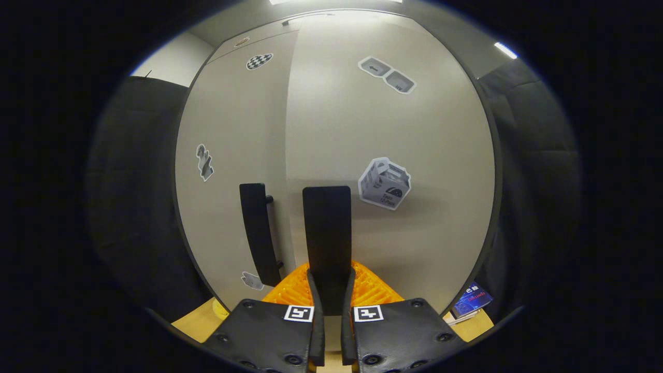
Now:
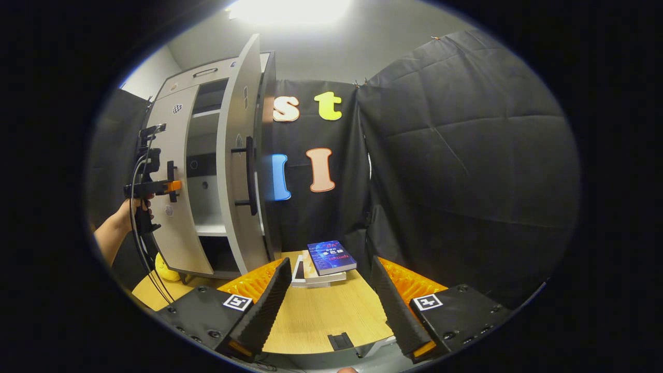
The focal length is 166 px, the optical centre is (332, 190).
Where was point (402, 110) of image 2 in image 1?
out of view
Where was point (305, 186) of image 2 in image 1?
hidden
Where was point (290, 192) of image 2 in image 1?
hidden
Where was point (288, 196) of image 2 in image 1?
hidden
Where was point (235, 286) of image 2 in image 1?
on the gripper
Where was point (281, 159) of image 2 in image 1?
hidden
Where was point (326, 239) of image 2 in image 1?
hidden
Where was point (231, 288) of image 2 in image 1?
on the gripper
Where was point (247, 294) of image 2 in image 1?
on the gripper
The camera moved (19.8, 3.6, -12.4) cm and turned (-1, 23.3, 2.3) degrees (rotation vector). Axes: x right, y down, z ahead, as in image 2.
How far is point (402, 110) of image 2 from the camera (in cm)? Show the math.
In image 1: out of view, so can't triangulate
Estimated depth ≈ 29.5 cm
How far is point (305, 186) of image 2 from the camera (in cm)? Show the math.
In image 1: hidden, so can't triangulate
Estimated depth ≈ 45.5 cm
